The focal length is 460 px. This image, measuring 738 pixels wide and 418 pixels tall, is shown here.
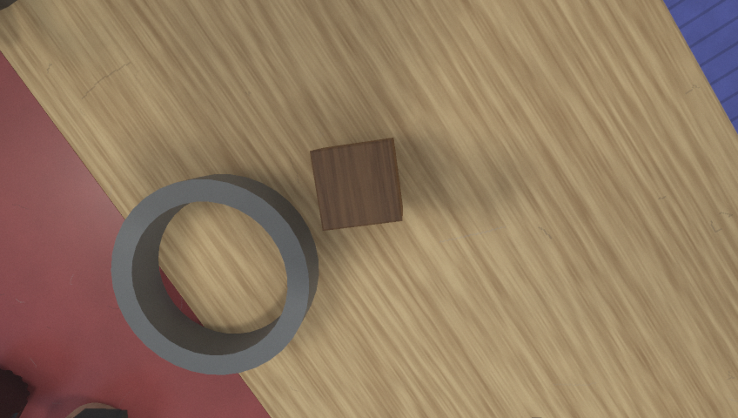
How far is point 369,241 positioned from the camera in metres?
0.231

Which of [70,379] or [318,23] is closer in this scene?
[318,23]

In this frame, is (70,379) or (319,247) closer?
(319,247)

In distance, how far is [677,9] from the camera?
32.91 inches

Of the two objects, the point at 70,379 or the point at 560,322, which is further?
the point at 70,379

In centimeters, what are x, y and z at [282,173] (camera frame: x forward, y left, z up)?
(22.9, 4.3, 1.8)

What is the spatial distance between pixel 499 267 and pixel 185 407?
18.9 centimetres

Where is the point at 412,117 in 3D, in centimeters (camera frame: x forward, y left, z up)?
(21.9, -2.1, 4.4)

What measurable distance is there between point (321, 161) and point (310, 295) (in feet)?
0.222

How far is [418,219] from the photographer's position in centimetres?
22.7

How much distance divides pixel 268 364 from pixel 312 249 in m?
0.073

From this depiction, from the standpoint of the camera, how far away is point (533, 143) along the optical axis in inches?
8.52

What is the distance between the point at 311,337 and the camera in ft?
0.797

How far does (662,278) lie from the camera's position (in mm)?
223

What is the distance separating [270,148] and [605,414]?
0.723 feet

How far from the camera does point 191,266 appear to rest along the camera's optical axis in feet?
0.792

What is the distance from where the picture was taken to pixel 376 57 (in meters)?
0.215
